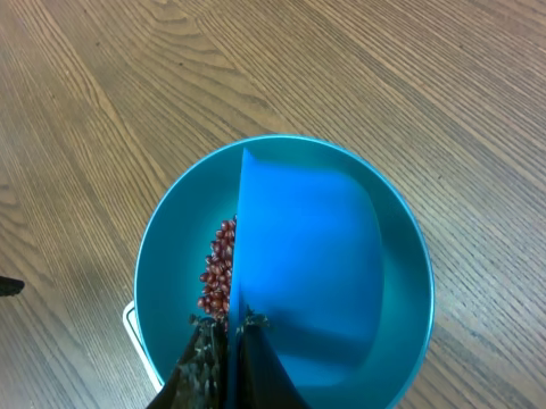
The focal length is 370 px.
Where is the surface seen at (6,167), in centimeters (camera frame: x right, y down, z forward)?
(-32.4, -4.5, 41.7)

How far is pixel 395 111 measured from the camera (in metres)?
0.307

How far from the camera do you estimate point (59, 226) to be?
37.3 centimetres

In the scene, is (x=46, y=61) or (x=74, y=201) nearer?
(x=74, y=201)

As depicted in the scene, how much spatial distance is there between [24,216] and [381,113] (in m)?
0.389

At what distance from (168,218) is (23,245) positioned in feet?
0.854

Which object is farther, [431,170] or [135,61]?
[135,61]

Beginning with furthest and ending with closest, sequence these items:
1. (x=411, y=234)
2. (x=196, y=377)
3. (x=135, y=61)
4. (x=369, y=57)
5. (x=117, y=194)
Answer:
(x=135, y=61) → (x=117, y=194) → (x=369, y=57) → (x=411, y=234) → (x=196, y=377)

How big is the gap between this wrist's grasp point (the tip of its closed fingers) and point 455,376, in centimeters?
22.5

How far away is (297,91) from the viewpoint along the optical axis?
0.333m

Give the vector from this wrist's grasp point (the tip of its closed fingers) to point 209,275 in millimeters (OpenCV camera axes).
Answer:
(-36, 16, 167)

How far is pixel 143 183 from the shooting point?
0.355 metres

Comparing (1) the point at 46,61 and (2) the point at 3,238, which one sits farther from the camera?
(1) the point at 46,61

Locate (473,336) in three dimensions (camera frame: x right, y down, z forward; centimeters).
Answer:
(13.4, 8.9, 26.0)

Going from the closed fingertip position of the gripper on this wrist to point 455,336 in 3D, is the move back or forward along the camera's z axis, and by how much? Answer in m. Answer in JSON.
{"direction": "forward", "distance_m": 0.169}

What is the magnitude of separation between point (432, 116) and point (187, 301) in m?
0.233

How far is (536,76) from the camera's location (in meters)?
0.285

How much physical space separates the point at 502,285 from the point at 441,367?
0.069 metres

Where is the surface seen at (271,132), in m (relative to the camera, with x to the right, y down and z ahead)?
(-0.002, -0.065, 0.331)

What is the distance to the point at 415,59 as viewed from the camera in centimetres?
31.2

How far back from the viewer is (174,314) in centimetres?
23.9

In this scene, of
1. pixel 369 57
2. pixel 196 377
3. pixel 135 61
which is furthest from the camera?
pixel 135 61

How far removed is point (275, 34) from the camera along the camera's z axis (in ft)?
1.155

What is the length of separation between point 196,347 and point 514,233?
0.872 feet

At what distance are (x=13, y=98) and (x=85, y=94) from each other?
4.83 inches

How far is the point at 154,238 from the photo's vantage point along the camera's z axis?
0.755 feet

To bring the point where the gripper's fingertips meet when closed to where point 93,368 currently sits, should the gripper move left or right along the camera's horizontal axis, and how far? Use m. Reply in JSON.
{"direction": "left", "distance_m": 0.158}
